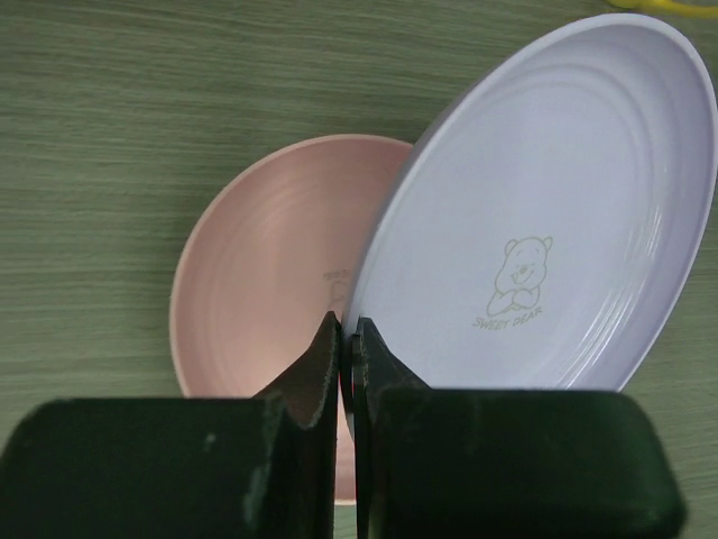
What distance is the spot at pixel (107, 265) from the camera at?
a: 2 in b: 9 in c: 17 in d: 5 in
b
How much distance separates the camera from the spot at pixel (555, 252)?
a: 8 in b: 5 in
a
Which is nearer in depth, the spot at pixel (491, 240) or the spot at pixel (195, 129)?
a: the spot at pixel (491, 240) b: the spot at pixel (195, 129)
a
Which is the far one, the spot at pixel (21, 193) or the spot at pixel (51, 418)?
a: the spot at pixel (51, 418) b: the spot at pixel (21, 193)
b
Estimate the distance between the camera and the spot at pixel (9, 387).
a: 9 in b: 18 in c: 36 in
a
What's the spatial distance between the spot at pixel (491, 240) and the spot at pixel (21, 193)?
a: 9 in b: 5 in c: 17 in
a
